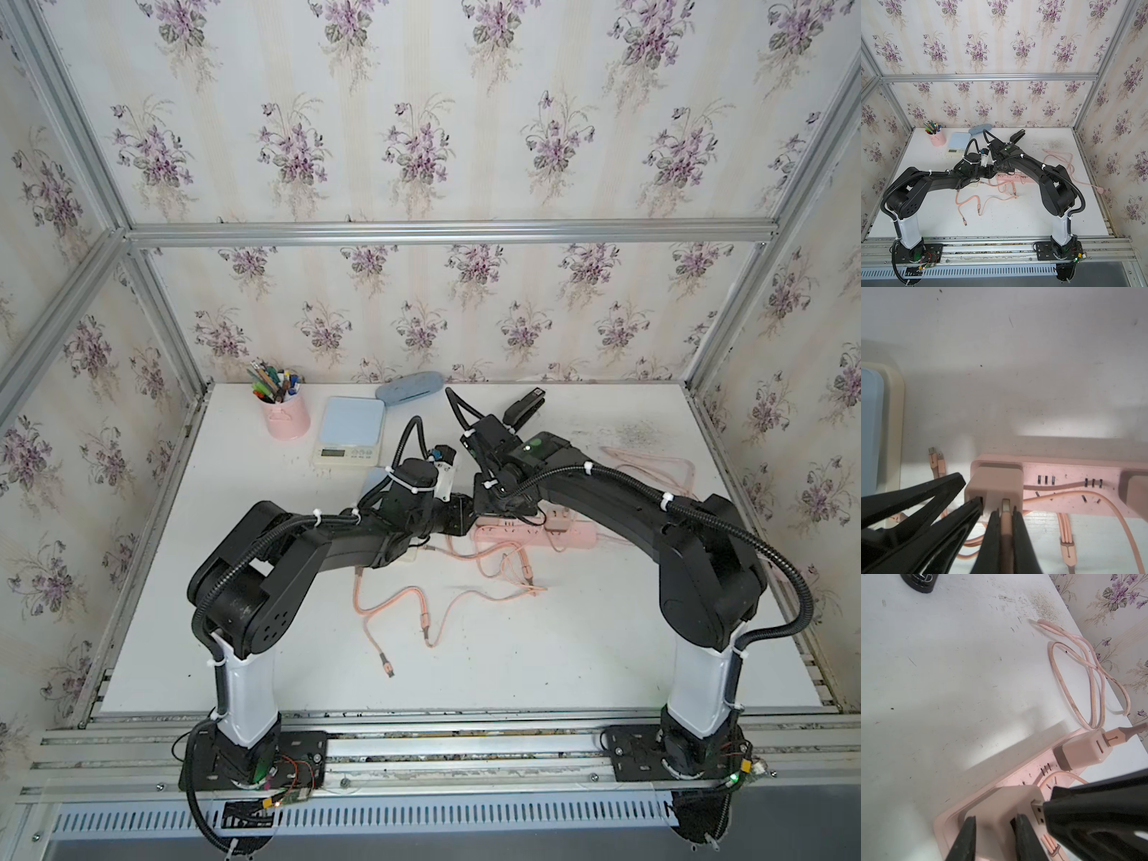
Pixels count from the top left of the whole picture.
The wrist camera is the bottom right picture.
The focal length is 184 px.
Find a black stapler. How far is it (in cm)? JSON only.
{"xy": [920, 574], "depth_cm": 20.9}
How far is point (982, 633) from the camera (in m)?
0.252
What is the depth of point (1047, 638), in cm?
36.7
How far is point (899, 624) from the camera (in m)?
0.182
